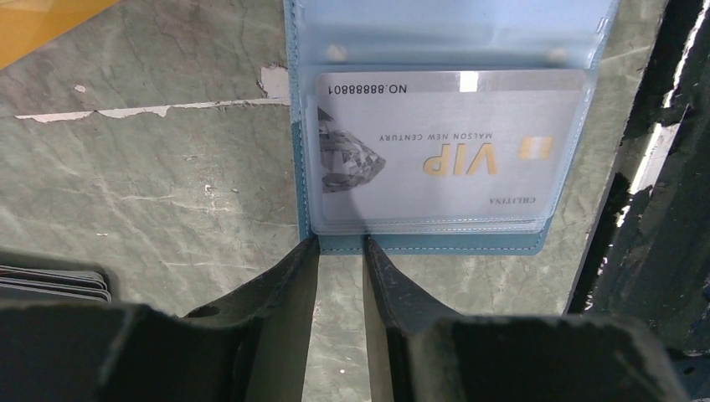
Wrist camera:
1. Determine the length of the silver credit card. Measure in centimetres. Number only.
9.0
